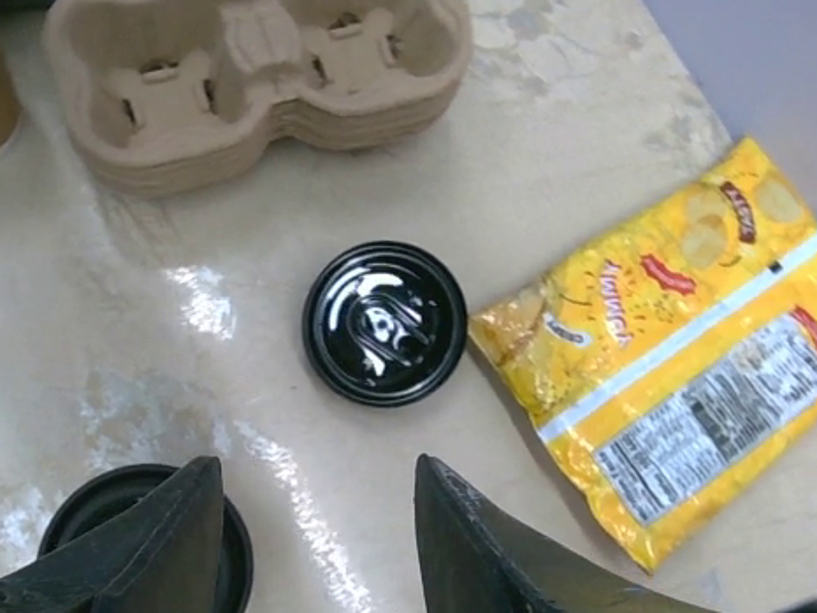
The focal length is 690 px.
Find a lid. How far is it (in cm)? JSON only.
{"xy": [385, 320], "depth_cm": 38.4}
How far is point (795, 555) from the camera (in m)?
0.414
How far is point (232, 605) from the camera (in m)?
0.283
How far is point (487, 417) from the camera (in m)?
0.407
